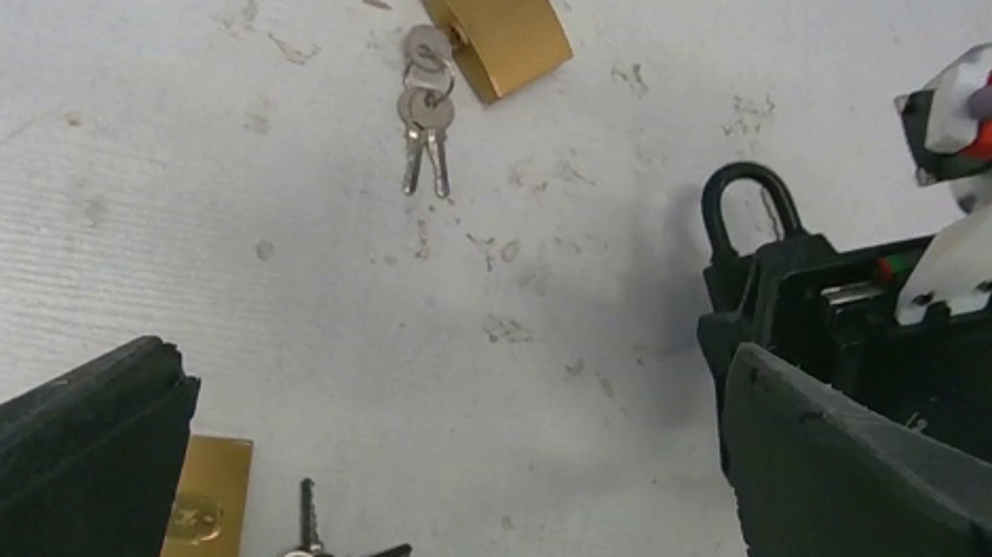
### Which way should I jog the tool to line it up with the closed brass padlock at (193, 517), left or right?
Left

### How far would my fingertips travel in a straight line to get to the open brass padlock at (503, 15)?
0.247 m

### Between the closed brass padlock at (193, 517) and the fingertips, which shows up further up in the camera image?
The fingertips

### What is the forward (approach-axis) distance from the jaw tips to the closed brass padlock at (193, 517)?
0.036 m

